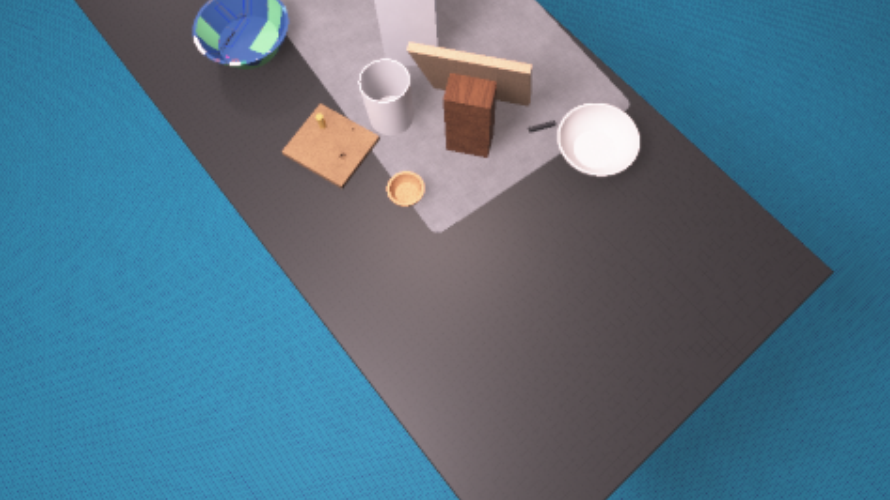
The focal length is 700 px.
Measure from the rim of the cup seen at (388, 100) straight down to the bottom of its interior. 9 centimeters
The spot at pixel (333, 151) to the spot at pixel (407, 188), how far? 12 centimeters
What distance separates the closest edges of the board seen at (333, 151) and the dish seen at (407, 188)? 6 centimeters
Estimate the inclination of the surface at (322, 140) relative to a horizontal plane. 0°
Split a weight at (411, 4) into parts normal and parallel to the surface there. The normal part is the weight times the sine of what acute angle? 0°
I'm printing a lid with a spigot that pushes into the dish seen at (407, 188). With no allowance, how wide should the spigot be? 4 centimeters
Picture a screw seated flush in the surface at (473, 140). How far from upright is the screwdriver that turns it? 90°
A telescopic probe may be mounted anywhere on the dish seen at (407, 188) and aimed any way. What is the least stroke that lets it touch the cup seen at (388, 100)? 7 centimeters
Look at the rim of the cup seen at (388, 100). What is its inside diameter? 7 centimeters
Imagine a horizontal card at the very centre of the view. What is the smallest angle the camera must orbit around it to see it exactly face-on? 19°
